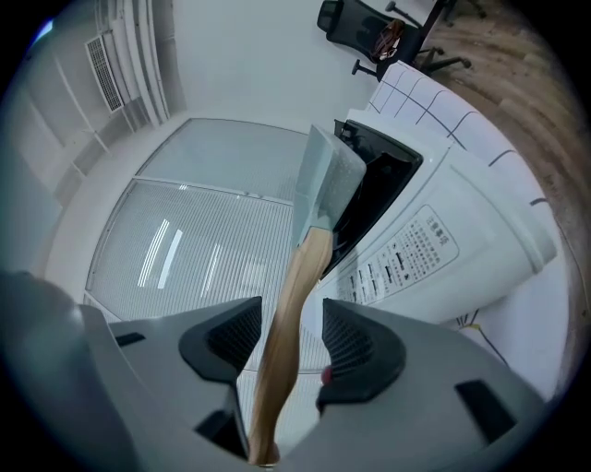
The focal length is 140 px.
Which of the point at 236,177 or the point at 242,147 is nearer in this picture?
the point at 236,177

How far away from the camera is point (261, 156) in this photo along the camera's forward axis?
1.16 m

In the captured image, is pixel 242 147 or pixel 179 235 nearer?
pixel 179 235

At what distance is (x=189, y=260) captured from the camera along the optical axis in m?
0.72

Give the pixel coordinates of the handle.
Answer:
(286, 317)

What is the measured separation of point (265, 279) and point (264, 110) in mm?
1826

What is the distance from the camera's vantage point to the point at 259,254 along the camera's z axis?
828 millimetres

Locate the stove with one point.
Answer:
[434,243]

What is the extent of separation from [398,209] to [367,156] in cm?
8.4

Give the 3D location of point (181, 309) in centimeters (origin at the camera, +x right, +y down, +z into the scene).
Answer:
(-64.5, 43.3, 61.1)

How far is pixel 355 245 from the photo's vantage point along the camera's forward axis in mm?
148

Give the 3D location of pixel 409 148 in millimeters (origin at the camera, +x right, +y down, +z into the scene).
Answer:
(92, -68, 84)

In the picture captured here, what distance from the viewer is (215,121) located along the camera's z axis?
1305 millimetres

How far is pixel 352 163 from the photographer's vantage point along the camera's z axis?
10.2 cm

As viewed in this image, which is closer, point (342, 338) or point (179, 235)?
point (342, 338)

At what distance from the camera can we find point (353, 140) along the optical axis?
7.08 inches

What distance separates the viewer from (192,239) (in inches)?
30.45

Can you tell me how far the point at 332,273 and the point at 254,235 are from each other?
74.3cm

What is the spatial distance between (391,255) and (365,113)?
0.685ft
